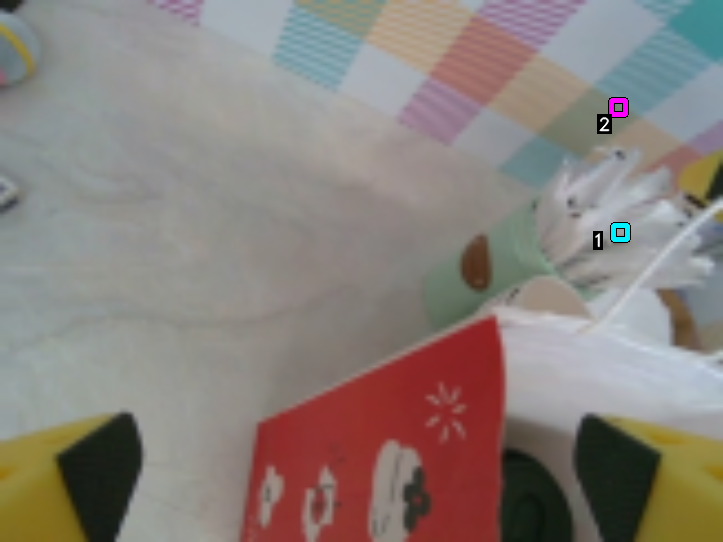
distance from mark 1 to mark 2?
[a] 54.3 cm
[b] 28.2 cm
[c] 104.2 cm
[b]
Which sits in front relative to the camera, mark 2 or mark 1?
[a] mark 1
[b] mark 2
[a]
